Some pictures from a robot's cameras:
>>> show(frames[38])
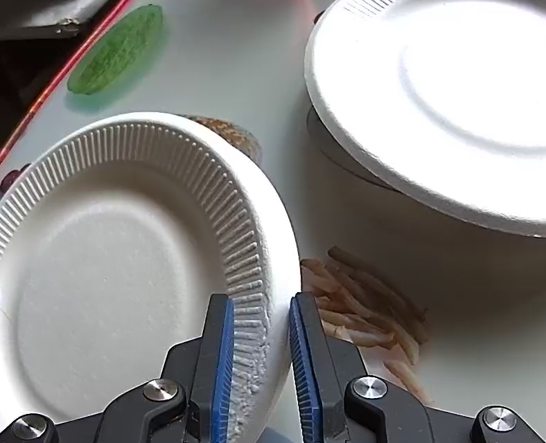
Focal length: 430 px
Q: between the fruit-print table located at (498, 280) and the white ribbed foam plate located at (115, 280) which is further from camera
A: white ribbed foam plate
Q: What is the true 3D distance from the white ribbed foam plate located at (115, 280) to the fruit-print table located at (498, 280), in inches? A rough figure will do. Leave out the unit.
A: 6
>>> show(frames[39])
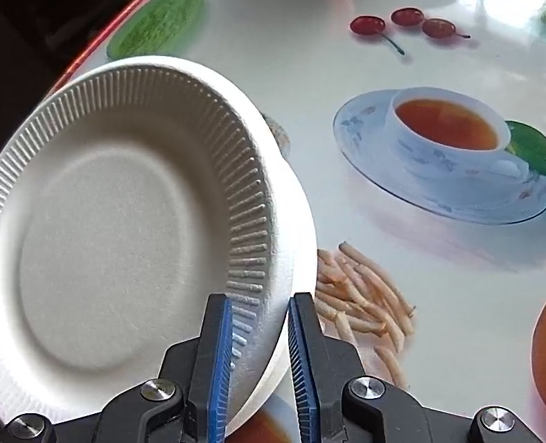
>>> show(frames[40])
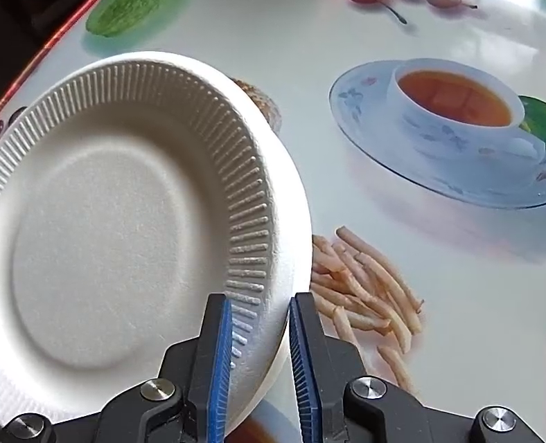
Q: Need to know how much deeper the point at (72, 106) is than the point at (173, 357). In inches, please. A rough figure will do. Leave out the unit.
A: 3
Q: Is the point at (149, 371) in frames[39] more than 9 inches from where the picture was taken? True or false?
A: False
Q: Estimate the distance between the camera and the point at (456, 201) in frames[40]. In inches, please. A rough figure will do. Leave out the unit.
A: 6
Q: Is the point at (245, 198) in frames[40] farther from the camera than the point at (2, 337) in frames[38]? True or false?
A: False
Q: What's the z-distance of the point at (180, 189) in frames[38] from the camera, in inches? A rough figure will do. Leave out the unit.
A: 7
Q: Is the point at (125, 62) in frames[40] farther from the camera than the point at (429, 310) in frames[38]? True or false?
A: True
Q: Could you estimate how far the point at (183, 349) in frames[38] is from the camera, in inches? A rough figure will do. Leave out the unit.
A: 4
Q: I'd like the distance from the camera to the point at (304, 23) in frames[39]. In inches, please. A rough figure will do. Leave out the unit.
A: 10
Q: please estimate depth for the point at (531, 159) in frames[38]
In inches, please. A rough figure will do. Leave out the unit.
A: 5
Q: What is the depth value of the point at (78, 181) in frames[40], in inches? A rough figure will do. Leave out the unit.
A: 7
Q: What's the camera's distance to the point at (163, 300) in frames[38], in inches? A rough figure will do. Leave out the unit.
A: 6
